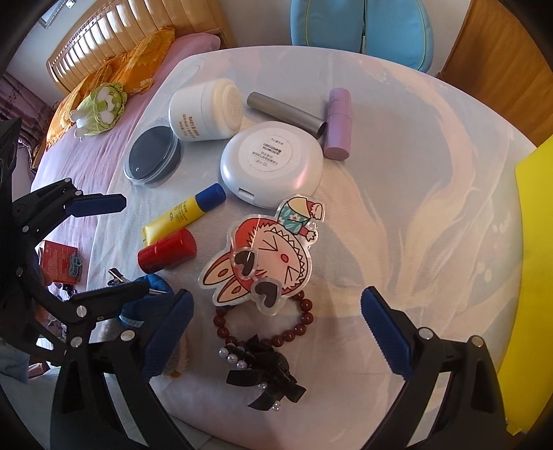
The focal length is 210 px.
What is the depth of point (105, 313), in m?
0.084
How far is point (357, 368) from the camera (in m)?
0.138
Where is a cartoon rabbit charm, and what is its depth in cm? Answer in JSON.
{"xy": [263, 264], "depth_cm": 13.1}
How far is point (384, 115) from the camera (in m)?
0.174
